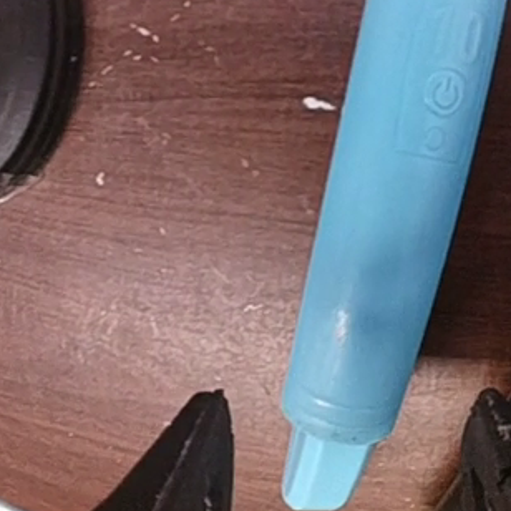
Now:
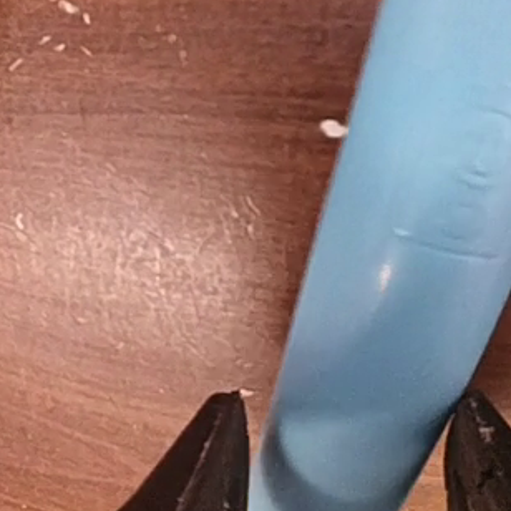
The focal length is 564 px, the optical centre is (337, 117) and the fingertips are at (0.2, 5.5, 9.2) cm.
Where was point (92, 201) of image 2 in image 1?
[151, 162]
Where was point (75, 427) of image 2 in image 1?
[123, 347]
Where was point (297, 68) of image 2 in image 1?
[289, 64]
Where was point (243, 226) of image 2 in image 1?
[253, 173]
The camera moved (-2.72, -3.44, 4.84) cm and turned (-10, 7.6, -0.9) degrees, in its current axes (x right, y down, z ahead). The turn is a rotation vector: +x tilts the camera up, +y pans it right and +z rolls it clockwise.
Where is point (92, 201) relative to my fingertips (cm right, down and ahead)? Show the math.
In image 1: (151, 162)
Lens distortion: noticeable, but triangulation still works here
Corrected for the turn = (151, 162) rotated by (10, -7.6, 0.9) degrees = (63, 59)
Disparity in y = 59 - 201 = -142 px
Pixels from centre = 59 - 117 = -58 px
Depth = (focal length * move down - pixels from centre * move ahead) / disparity = (564 * (-3.44) - (-58) * 4.84) / (-142) = (-1940.16 - (-280.72)) / (-142) = -1659.44 / (-142) = 11.7 cm
Right of the camera: about -5.5 cm
Down from the camera: about 1.9 cm
From the fingertips = (right, down, depth) - fingertips = (-5.5, 1.9, 11.7) - (0.2, 5.5, 9.2) = (-5.7, -3.6, 2.5) cm
Between the fingers? no
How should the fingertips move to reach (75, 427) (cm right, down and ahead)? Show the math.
In image 1: (123, 347)
Lens distortion: too large to triangulate
Estimated depth: about 12.1 cm
Right of the camera: about -6.9 cm
Down from the camera: about 8.1 cm
From the fingertips = (right, down, depth) - fingertips = (-6.9, 8.1, 12.1) - (0.2, 5.5, 9.2) = (-7.1, 2.6, 2.9) cm
Between the fingers? no
